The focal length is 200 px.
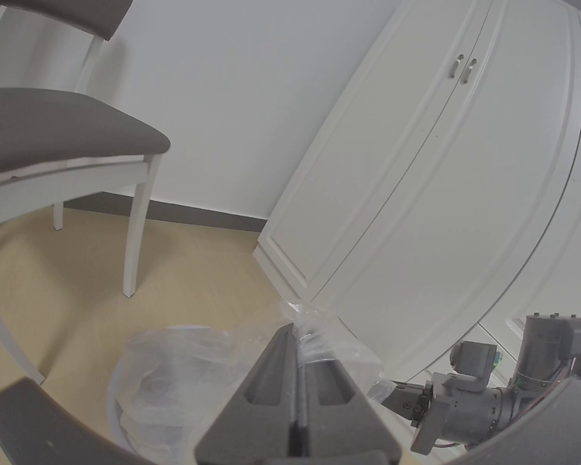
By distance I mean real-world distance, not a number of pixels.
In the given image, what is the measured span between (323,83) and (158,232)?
1.01m

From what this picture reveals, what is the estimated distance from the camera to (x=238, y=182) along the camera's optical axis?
91.5cm

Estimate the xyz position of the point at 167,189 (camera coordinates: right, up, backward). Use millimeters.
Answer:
(-513, 176, -734)

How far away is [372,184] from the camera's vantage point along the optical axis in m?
0.57

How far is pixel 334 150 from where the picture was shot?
679mm

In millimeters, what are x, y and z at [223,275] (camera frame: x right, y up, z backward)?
(-260, -170, -744)

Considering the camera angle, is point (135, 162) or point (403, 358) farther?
point (403, 358)

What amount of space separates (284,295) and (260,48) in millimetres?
990

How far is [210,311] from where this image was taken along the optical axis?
573mm

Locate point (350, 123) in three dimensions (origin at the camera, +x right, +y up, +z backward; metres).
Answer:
(0.217, 0.397, -0.639)

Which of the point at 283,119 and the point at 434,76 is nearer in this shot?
the point at 434,76

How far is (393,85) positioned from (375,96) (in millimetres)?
74

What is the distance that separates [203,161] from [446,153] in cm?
85.7

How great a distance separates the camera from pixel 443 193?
43.0 cm

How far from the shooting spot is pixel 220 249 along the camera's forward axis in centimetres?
87.0

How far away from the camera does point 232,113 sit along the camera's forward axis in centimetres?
69.4

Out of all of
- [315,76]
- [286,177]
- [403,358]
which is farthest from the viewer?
[286,177]

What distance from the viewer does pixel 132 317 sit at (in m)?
0.41

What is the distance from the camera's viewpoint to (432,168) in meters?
0.45

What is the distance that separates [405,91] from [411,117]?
10.9cm

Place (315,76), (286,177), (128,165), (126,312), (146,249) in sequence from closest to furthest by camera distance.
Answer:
(128,165) < (126,312) < (146,249) < (315,76) < (286,177)

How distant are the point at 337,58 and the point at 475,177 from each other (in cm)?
82.3

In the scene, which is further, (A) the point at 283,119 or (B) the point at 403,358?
(A) the point at 283,119
